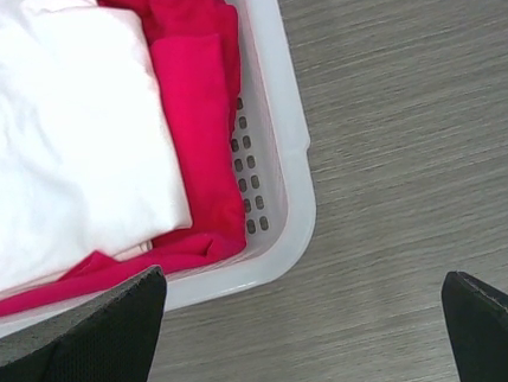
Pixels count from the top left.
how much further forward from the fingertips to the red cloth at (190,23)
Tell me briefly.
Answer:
About 22.6 cm.
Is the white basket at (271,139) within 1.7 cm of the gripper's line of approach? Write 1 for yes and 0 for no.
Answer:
0
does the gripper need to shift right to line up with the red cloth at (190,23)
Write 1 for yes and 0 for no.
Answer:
0
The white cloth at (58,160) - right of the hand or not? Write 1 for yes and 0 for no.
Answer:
0
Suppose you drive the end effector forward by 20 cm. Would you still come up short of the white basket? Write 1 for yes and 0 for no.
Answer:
0
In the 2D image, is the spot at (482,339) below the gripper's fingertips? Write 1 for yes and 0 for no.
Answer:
1.
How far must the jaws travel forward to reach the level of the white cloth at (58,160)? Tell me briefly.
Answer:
Roughly 14.0 cm.
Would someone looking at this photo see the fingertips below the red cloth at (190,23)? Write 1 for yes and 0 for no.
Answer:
1.
